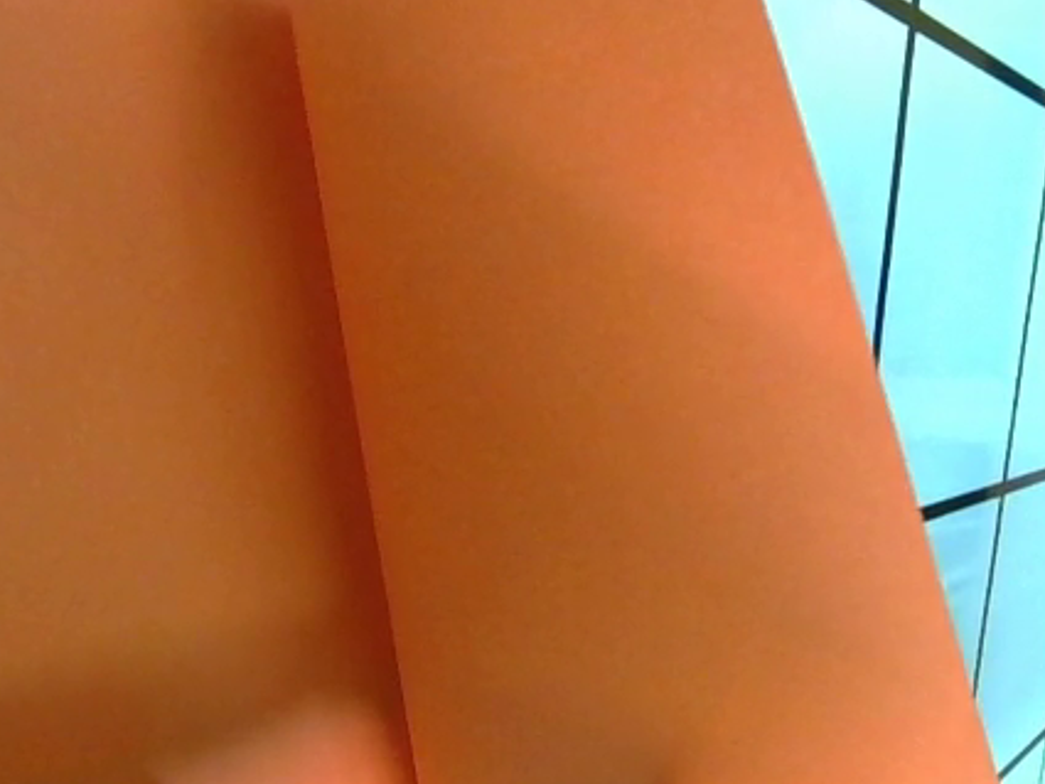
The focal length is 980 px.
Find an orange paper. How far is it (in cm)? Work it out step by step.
Pixel: (662, 586)
Edge pixels: (376, 515), (890, 429)
Span in pixels = √((890 - 376)² + (515 - 429)²) = 521 px
Physical span ≈ 5.0 cm
Distance = focal length × physical span / span in pixels = 980 × 5.0 / 521 = 9.4 cm
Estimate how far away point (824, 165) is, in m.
0.165
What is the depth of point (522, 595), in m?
0.091
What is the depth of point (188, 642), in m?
0.092
